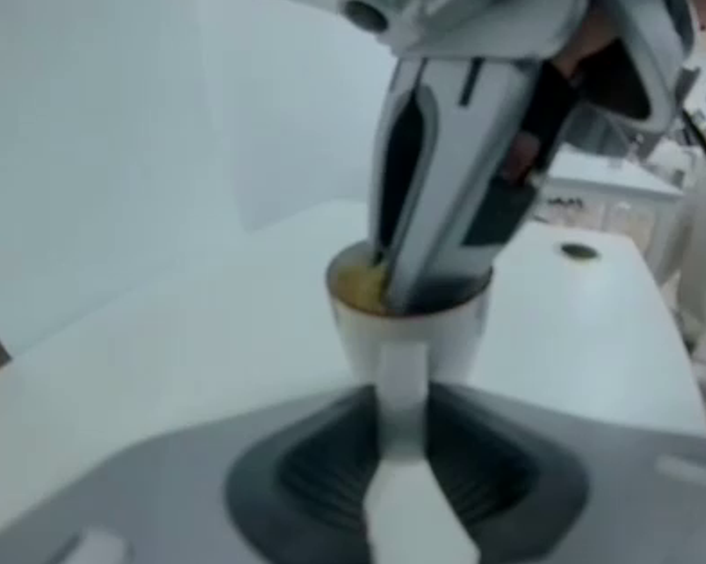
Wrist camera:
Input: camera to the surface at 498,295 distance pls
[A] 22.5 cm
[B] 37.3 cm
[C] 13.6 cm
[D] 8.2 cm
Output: A
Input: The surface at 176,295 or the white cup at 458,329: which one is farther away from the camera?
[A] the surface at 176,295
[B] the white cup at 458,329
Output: A
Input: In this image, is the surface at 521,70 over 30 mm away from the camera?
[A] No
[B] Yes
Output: B
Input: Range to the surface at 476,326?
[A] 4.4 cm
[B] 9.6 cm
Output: B
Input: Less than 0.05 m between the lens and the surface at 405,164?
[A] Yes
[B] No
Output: B
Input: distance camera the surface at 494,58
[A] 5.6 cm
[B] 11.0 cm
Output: A
